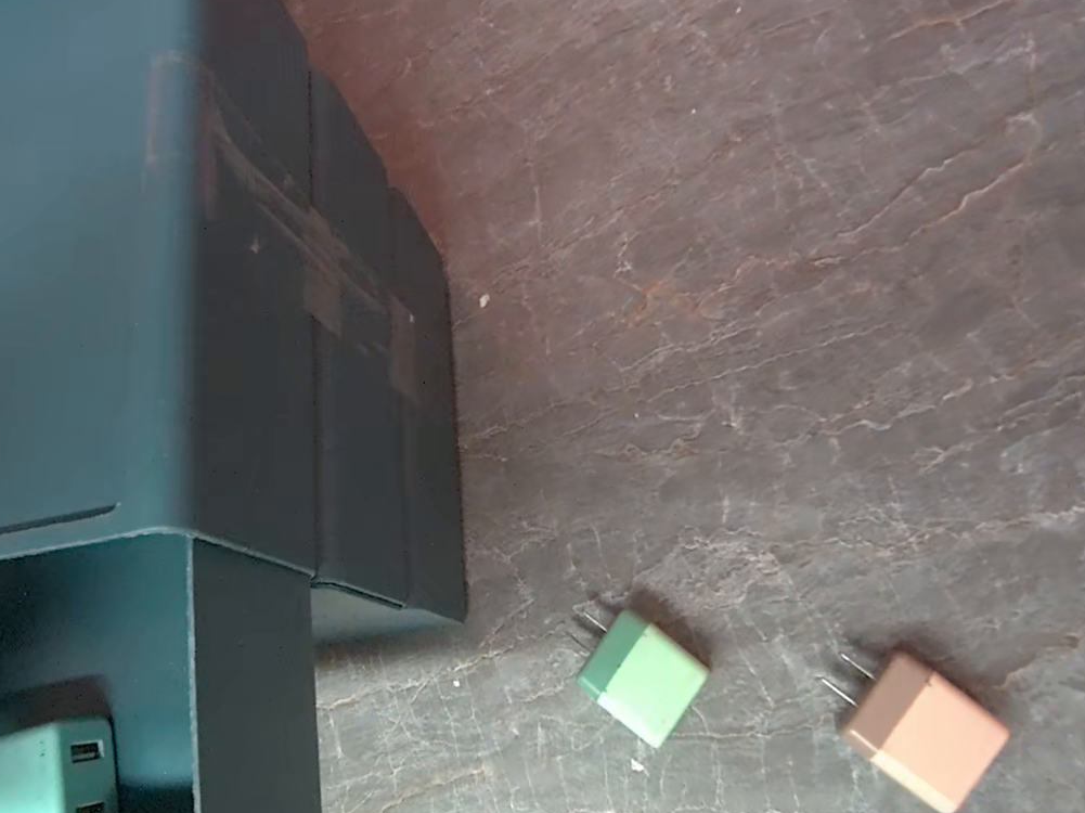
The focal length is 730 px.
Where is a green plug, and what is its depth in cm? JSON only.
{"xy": [641, 673], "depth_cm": 32.2}
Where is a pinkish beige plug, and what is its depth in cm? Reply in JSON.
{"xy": [915, 727], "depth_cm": 28.5}
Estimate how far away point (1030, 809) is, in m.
0.289
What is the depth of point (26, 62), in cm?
23.7
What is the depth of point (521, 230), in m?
0.425
